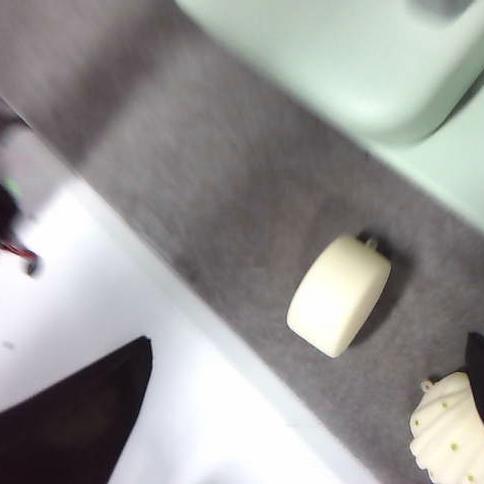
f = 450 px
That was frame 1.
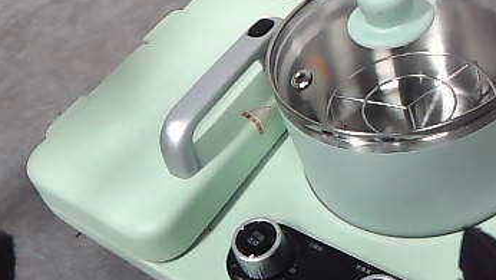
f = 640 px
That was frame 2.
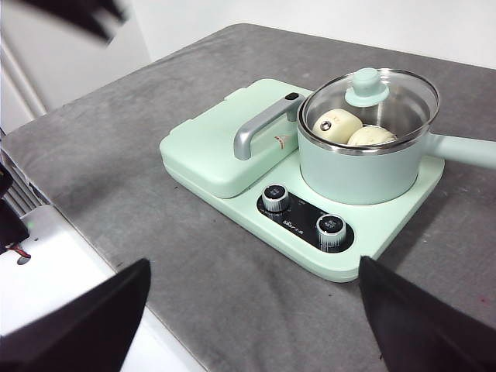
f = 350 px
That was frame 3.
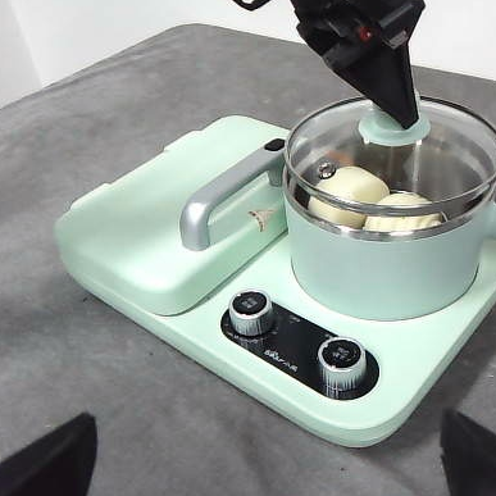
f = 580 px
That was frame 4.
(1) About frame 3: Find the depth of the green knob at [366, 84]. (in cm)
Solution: 38.4
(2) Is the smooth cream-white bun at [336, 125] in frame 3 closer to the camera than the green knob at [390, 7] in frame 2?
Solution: No.
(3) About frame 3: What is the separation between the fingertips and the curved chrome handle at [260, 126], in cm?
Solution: 36.3
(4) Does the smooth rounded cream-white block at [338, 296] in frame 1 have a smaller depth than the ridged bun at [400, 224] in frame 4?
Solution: Yes.
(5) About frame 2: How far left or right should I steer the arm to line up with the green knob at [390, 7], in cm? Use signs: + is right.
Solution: 8.1
